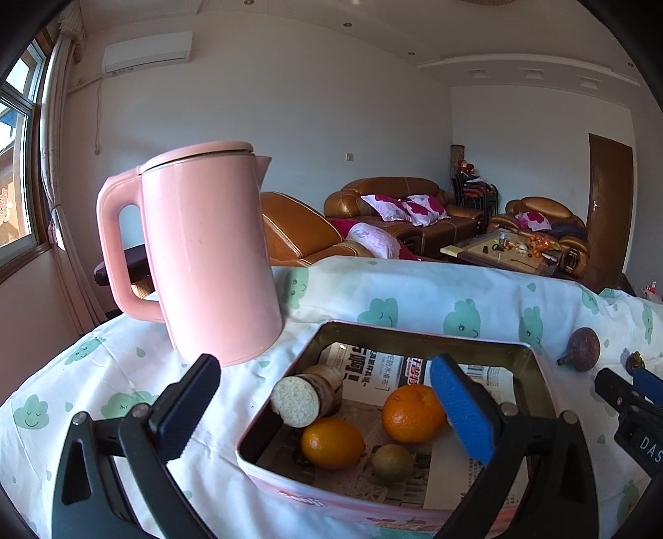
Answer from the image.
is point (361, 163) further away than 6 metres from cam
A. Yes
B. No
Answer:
B.
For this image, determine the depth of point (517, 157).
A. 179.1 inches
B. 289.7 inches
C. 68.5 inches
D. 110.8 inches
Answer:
D.
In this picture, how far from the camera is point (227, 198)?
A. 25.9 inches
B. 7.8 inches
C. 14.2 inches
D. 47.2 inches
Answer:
B.
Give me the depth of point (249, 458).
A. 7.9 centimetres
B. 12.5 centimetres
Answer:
B.
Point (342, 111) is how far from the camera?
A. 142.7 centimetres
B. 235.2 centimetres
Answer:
B.
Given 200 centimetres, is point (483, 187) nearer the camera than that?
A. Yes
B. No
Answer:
B.
